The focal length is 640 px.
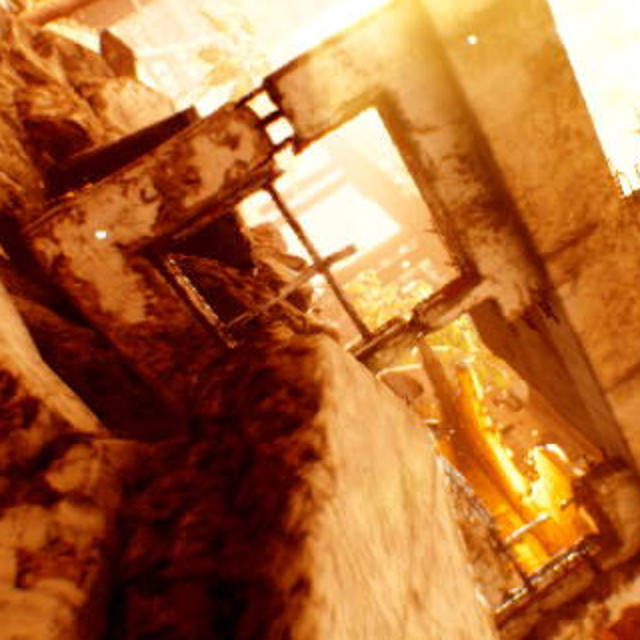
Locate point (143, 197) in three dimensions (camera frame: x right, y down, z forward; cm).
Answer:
(-91, -66, 342)

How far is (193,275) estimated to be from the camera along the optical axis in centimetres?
462

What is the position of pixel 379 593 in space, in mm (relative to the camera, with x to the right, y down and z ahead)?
(204, 891, 2154)

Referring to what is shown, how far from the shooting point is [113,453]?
2547mm

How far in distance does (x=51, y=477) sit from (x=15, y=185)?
4616 mm

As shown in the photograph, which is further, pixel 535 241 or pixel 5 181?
pixel 5 181

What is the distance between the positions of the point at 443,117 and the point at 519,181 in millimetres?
615

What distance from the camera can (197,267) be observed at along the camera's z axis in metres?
4.68

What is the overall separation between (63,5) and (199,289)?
45.0 ft

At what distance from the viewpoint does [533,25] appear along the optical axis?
341 cm

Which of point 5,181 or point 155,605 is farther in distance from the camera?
point 5,181

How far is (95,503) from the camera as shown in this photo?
7.79 feet

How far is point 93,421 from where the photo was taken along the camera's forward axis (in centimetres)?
288

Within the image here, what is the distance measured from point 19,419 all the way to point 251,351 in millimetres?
915

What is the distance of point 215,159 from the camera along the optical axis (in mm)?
3433

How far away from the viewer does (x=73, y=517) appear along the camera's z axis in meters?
2.30

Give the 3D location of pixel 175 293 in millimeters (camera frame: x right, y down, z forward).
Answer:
(-796, -165, 3682)

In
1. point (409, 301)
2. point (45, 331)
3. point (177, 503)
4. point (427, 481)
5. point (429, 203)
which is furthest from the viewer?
point (409, 301)

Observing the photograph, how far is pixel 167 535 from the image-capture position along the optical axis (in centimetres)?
223

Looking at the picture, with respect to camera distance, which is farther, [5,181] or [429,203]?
[5,181]

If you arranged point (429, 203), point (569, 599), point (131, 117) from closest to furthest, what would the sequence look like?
point (429, 203) → point (569, 599) → point (131, 117)

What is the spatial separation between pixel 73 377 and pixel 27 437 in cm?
175

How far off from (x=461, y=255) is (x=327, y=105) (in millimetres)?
1287
